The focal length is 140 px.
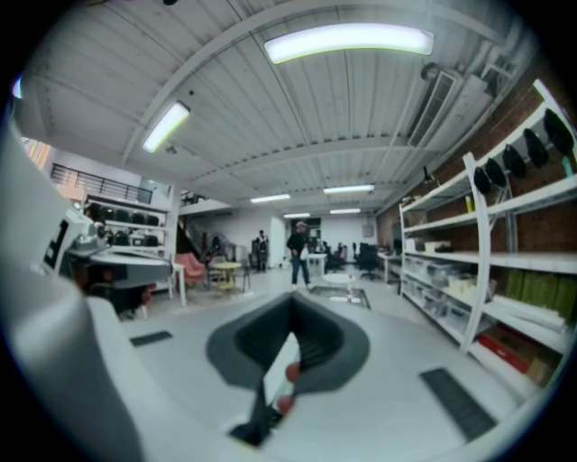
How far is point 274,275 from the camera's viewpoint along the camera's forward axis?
4.710 m

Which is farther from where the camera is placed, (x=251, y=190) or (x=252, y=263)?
(x=252, y=263)

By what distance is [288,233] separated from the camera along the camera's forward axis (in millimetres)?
6801

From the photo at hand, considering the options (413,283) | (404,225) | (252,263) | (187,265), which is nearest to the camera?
(413,283)

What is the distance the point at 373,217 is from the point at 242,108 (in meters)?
6.174

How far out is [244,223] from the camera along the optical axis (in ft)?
20.532

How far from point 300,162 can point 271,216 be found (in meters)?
3.508

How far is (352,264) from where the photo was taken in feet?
20.003

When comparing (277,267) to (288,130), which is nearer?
(288,130)

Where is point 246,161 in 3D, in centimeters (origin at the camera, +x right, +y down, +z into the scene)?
(-96.7, -138.6, 262.3)

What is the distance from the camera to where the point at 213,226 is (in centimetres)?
675.1

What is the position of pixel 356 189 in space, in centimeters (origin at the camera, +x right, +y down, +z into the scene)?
(154.7, -93.3, 304.0)

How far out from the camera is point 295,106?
4.552ft

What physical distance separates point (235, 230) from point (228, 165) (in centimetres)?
412.0

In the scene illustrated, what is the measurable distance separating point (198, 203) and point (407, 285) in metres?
8.658

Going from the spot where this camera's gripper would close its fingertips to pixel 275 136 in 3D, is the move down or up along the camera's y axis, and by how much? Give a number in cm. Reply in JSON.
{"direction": "up", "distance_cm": 154.4}

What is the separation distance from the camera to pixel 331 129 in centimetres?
179.0

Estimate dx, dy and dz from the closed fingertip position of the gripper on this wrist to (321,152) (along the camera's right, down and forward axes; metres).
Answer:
(0.491, -1.320, 1.974)

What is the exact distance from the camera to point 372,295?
261.5cm

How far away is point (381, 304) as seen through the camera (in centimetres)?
211.0

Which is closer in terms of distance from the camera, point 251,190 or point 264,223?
point 251,190

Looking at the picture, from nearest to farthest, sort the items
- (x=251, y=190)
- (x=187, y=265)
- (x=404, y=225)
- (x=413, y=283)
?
(x=413, y=283), (x=404, y=225), (x=187, y=265), (x=251, y=190)

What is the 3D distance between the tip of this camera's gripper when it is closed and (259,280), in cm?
449.3

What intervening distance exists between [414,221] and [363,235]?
3.175 meters

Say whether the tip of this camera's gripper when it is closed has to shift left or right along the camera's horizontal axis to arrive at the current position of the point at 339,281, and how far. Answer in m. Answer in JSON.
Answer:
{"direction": "right", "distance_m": 0.678}

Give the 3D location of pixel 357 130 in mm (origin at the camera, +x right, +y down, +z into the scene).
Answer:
(1011, -1515, 1733)

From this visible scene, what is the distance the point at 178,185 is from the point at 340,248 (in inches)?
238.01
